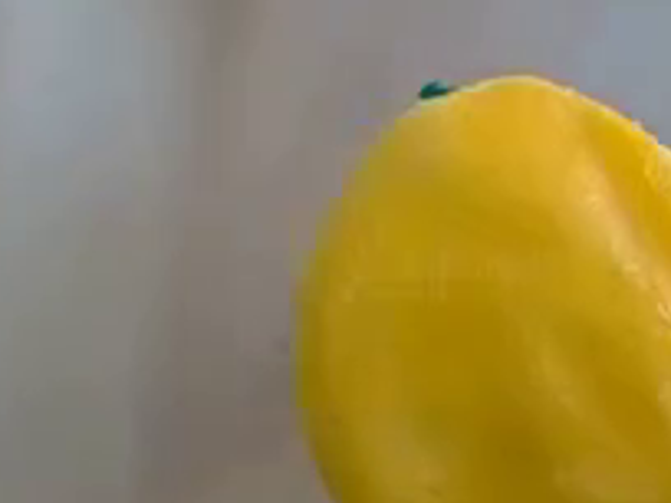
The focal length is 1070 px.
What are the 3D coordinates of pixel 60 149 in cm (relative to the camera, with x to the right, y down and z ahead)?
(-4.2, -1.5, 18.1)

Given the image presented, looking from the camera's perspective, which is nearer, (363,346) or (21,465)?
(363,346)

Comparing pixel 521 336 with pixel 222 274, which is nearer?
pixel 521 336

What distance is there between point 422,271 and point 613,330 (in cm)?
1.7

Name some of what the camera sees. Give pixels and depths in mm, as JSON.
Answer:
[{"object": "counter", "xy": [106, 435], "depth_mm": 169}]

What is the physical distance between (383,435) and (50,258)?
103 mm

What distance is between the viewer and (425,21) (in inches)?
6.92

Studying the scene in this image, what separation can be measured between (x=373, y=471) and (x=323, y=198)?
0.090 meters

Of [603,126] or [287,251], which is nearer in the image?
[603,126]

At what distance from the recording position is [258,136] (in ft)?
0.577

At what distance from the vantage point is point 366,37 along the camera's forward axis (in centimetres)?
17.7

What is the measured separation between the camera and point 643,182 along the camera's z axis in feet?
0.284

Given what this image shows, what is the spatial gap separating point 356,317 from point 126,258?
0.299 ft

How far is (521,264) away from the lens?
3.34 inches

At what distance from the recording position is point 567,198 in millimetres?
86

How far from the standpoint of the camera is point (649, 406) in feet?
0.259

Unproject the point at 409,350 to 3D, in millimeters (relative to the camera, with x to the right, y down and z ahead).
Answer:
(6, 8, 87)

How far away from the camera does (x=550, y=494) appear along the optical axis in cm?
8.0
